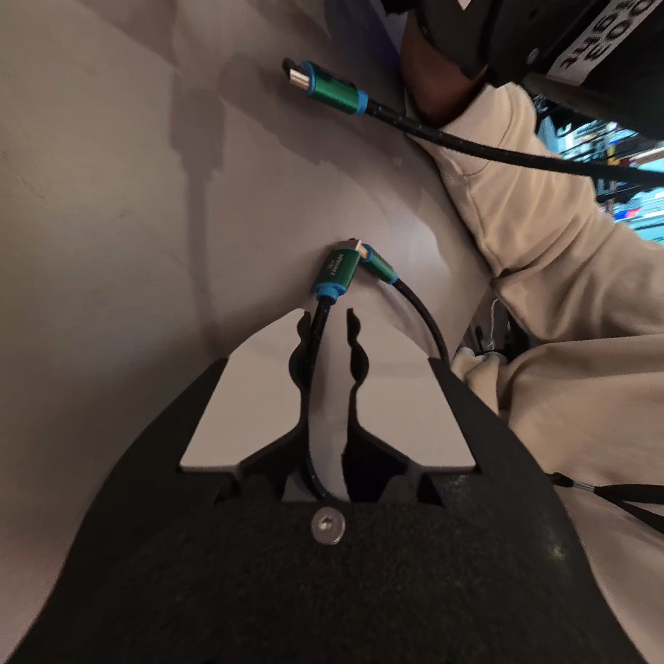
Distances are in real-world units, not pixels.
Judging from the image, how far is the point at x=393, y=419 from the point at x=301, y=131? about 156 mm
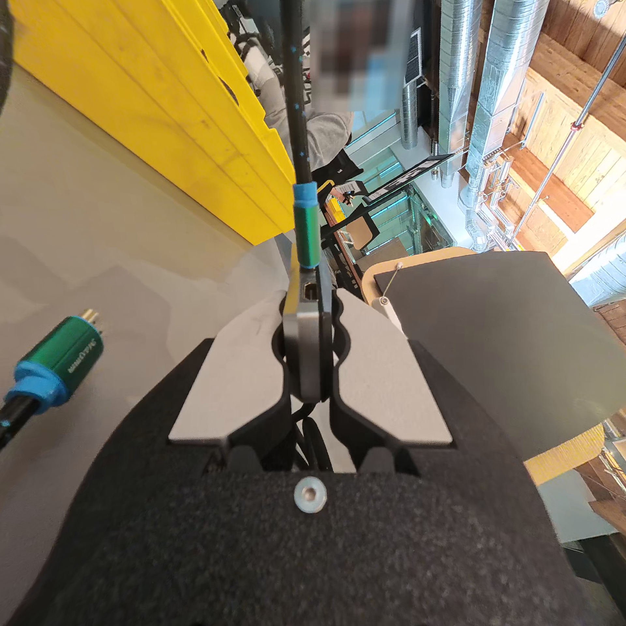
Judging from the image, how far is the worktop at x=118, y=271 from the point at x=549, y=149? about 5042 mm
